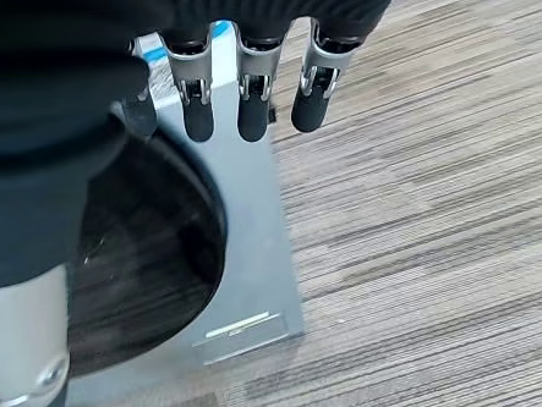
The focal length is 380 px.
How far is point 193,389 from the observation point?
54.2 cm

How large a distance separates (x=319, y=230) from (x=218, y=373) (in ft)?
0.916

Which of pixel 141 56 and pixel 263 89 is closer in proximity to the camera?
pixel 141 56

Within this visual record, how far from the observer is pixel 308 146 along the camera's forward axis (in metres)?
0.763

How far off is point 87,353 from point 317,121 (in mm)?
355

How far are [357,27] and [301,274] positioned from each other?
0.541 metres

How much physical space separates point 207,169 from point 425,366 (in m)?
0.427

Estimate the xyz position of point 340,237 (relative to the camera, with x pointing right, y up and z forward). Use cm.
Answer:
(11.2, -5.6, 64.7)

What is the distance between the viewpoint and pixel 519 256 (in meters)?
0.601

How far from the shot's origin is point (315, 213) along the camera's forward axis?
678mm

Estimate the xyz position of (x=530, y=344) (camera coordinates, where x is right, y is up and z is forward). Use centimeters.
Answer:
(33.0, -18.2, 53.4)

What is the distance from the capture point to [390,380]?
52.8 centimetres

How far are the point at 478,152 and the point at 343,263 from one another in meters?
0.311

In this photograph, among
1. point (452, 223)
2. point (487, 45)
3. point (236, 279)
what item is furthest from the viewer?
point (487, 45)

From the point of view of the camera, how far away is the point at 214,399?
53.3 cm

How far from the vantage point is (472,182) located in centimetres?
67.9

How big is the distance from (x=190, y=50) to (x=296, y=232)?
53.5 cm

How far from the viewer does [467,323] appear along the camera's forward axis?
55.8 cm

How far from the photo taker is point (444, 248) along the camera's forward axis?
0.620 metres

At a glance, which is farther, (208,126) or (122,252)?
(122,252)

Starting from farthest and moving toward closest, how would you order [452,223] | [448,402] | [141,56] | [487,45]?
[487,45]
[452,223]
[448,402]
[141,56]

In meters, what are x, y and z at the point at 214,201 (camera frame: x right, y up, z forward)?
(-0.046, 0.002, 0.308)

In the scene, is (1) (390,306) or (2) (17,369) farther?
(1) (390,306)
